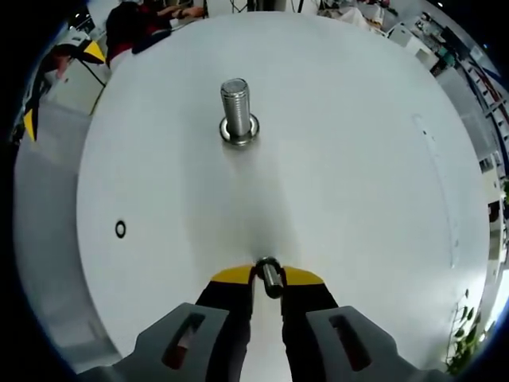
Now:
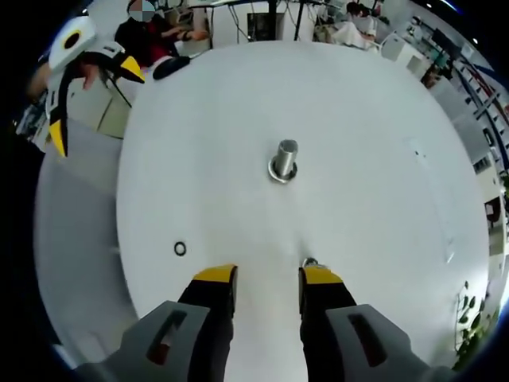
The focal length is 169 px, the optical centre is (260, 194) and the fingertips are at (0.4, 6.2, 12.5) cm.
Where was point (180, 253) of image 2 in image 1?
[120, 234]
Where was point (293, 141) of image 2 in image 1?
[240, 79]
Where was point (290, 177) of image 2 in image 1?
[249, 139]
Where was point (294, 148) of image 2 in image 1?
[241, 87]
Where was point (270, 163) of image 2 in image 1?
[223, 122]
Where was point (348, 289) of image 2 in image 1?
[329, 290]
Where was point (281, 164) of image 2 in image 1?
[231, 117]
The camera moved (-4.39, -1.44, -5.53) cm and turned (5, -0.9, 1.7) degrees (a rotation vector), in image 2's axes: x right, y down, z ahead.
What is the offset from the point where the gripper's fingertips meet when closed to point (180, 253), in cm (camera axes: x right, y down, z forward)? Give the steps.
Same point in image 1: (120, 234)
Lens distortion: too large to triangulate
Depth: about 18.4 cm
Right of the camera: about -9.9 cm
Down from the camera: about 7.3 cm
Offset = (right, down, depth) - fingertips = (-9.9, 7.3, 18.4) - (0.4, 6.2, 12.5) = (-10.3, 1.1, 5.9) cm
Between the fingers? no
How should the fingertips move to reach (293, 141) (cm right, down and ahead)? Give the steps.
Same point in image 1: (240, 79)
Lens distortion: large, but it has little effect on this depth
Without the rotation = (240, 79) rotated by (-5, 0.9, -1.7) degrees = (241, 100)
Parallax in x = 241 - 293 = -52 px
Pixels from centre = 241 - 260 = -19 px
Depth = (focal length * move right - pixels from centre * move ahead) / parallax = (169 * (-4.39) - (-19) * (-5.53)) / (-52) = (-741.91 - 105.07) / (-52) = -846.98 / (-52) = 16.3 cm
Right of the camera: about 3.3 cm
Down from the camera: about -5.4 cm
Offset = (right, down, depth) - fingertips = (3.3, -5.4, 16.3) - (0.4, 6.2, 12.5) = (2.9, -11.6, 3.8) cm
Between the fingers? no
